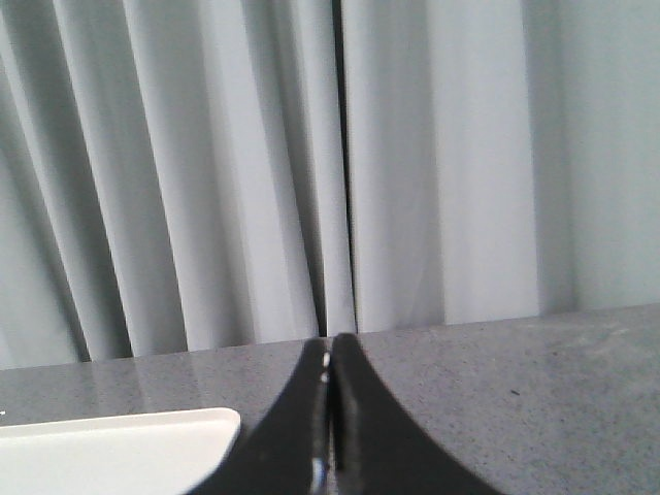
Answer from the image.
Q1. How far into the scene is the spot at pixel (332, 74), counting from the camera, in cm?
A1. around 63.5 cm

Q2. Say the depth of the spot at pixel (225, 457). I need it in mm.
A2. around 417 mm

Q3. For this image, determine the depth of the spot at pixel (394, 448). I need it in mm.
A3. around 70 mm

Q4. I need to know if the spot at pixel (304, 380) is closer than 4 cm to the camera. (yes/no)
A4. no

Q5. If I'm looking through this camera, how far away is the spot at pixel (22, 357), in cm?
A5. around 74.0 cm

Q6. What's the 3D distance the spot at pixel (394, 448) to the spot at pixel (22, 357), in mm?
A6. around 820 mm

